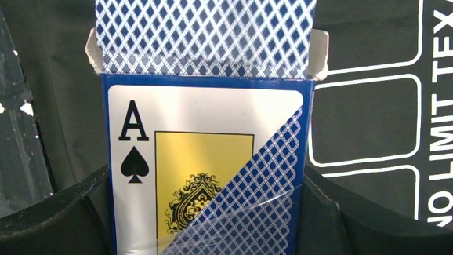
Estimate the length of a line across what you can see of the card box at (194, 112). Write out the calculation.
Real size ≈ 6.2 cm
Endpoints: (106, 107), (308, 119)
Apparent size = √((308 - 106)² + (119 - 107)²) = 202 px
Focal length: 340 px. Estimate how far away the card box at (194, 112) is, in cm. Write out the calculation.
Depth = focal length × real size / apparent size = 340 × 6.2 / 202 = 10.4 cm
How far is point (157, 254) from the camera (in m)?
0.117
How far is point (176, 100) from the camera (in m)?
0.104
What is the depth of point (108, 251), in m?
0.120
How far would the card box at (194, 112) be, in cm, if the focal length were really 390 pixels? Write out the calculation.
Depth = focal length × real size / apparent size = 390 × 6.2 / 202 = 12.0 cm
